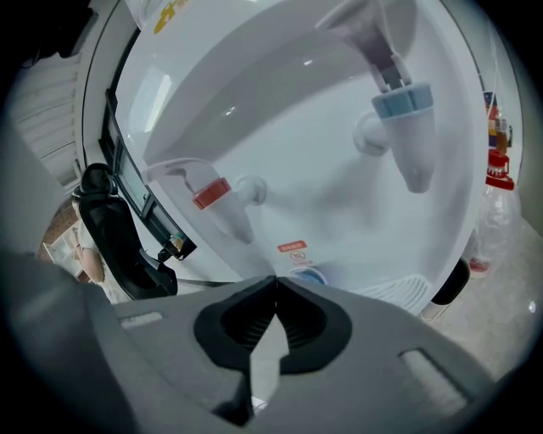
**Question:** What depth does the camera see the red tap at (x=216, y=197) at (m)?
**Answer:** 0.073 m

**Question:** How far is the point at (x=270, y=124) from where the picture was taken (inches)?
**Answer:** 3.0 in

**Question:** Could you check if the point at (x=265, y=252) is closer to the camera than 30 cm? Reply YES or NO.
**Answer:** YES

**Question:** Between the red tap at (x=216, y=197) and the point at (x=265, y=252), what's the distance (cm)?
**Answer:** 10.2 cm

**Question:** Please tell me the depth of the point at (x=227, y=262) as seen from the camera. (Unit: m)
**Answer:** 0.152 m

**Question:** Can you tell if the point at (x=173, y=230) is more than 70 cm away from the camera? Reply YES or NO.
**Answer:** YES

